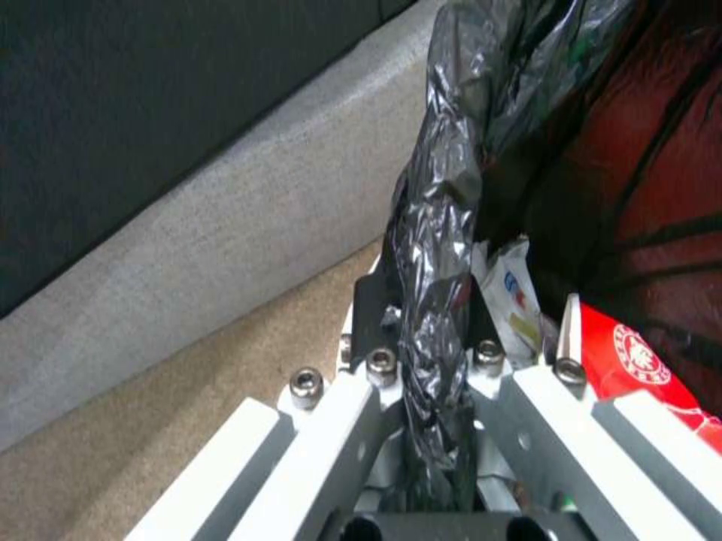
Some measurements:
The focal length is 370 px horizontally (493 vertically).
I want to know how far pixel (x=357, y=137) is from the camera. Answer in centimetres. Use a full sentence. From where the picture was taken, pixel (x=357, y=137) is about 31.1 centimetres away.
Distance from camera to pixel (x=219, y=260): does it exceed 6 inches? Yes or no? yes
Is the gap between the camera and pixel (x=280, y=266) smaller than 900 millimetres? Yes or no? yes
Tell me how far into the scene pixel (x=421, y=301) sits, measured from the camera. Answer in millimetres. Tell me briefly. The camera is separated from pixel (x=421, y=301) by 96 millimetres.
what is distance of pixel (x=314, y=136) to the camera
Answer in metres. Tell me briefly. The depth of pixel (x=314, y=136) is 0.290 metres.
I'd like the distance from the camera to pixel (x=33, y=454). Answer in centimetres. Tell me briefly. In camera coordinates, pixel (x=33, y=454) has a depth of 35.6 centimetres.
